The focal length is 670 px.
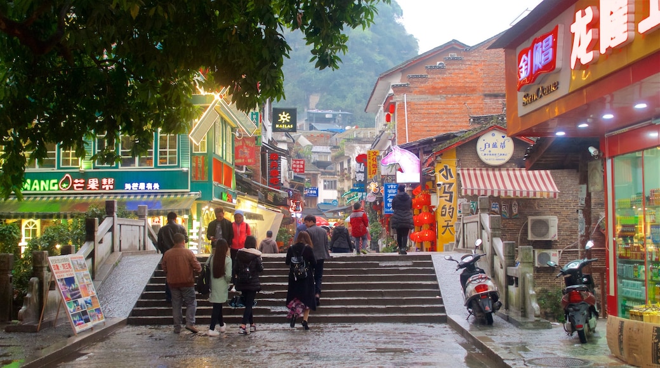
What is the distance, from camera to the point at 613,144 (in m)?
11.4

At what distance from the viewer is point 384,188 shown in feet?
102

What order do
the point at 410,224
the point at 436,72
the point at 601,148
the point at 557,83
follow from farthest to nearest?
the point at 436,72, the point at 410,224, the point at 601,148, the point at 557,83

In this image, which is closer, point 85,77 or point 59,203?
point 85,77

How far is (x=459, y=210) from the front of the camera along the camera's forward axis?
26016 millimetres

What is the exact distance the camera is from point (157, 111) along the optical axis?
1105 centimetres

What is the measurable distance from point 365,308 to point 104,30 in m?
8.13

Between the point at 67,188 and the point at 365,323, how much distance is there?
15721 mm

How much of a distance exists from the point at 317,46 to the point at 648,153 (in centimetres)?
547

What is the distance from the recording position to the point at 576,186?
992 inches

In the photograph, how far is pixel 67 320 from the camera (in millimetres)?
12375

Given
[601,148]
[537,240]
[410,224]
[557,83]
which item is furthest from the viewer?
[537,240]

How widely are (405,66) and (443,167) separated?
1512 cm

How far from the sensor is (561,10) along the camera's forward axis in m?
9.84

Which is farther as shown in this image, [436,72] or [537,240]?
[436,72]

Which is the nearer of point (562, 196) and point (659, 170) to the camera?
point (659, 170)

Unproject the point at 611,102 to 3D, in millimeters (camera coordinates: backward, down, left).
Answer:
(-9148, -1113, -3842)

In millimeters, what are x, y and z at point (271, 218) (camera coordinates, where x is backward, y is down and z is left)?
(-34156, 1763, 2960)

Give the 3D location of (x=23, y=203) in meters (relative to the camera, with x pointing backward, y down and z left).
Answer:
(-24.52, 0.71, 11.23)

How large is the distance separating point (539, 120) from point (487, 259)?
3.78 metres

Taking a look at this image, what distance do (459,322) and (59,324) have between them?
7.20 metres

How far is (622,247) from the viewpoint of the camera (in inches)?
436

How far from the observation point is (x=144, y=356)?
31.4 ft
